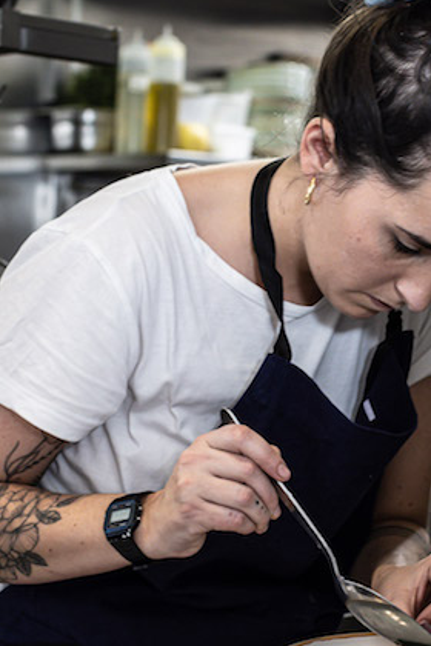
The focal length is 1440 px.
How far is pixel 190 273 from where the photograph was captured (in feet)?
4.81

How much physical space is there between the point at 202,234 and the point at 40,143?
197 cm

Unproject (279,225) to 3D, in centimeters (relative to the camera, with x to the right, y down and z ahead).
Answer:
(7, -10, 148)

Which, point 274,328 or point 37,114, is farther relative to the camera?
point 37,114

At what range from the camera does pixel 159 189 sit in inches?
58.3

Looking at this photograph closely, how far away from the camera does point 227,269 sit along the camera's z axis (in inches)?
58.3

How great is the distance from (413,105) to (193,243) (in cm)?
29

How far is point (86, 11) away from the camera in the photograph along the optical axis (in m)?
3.56

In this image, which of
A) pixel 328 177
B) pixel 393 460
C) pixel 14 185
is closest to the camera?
pixel 328 177

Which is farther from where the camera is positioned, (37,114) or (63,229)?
(37,114)

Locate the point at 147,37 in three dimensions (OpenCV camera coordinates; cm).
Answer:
(-18, -73, 372)

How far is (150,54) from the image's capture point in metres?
3.42

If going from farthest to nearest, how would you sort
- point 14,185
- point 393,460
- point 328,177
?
point 14,185 > point 393,460 > point 328,177

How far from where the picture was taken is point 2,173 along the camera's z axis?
3.29m

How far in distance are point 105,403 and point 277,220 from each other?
262mm

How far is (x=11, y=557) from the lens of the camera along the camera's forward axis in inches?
55.7

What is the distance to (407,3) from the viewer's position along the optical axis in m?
1.35

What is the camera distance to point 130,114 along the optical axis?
3.40 m

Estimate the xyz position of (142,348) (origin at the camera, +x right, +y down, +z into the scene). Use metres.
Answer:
(-0.07, 0.03, 1.46)

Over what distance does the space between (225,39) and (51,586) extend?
2.60 metres

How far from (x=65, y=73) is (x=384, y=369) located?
2.09m

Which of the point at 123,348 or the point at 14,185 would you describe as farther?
the point at 14,185

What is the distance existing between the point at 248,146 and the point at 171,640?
2213mm
